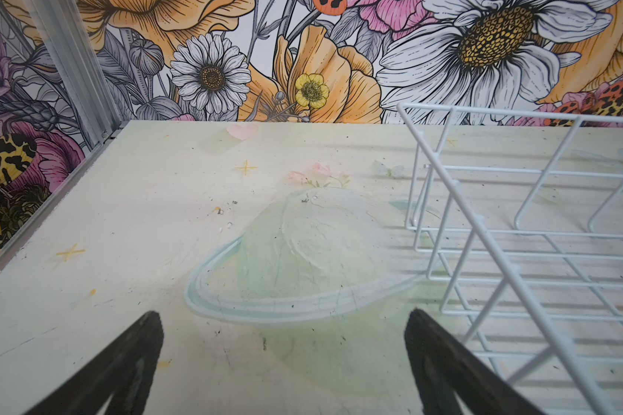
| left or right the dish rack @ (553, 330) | right |
